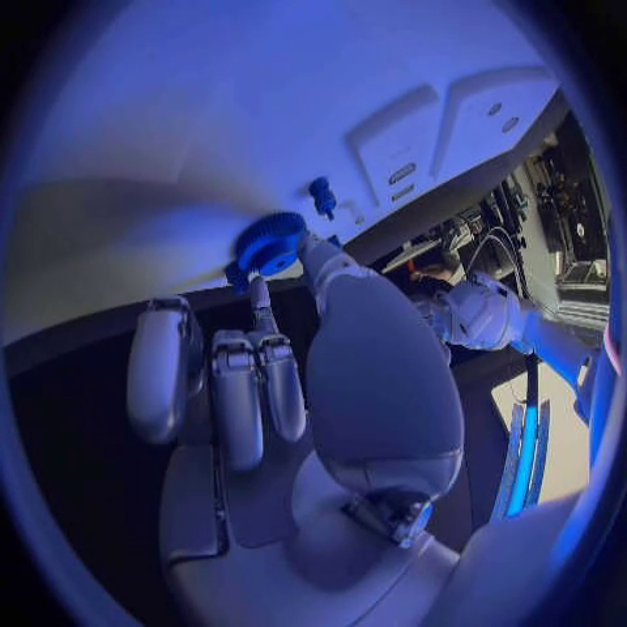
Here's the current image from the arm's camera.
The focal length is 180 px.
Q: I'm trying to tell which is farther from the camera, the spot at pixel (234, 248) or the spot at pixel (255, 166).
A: the spot at pixel (234, 248)
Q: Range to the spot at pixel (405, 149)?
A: 8.3 centimeters
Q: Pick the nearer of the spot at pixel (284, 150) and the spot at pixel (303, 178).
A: the spot at pixel (284, 150)
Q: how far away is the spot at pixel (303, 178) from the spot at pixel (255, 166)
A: 3.3 centimeters
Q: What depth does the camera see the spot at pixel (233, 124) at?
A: 4.6 centimeters
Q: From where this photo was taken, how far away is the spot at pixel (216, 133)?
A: 4.6 centimeters
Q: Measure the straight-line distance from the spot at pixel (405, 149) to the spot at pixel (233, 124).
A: 10.1 centimeters
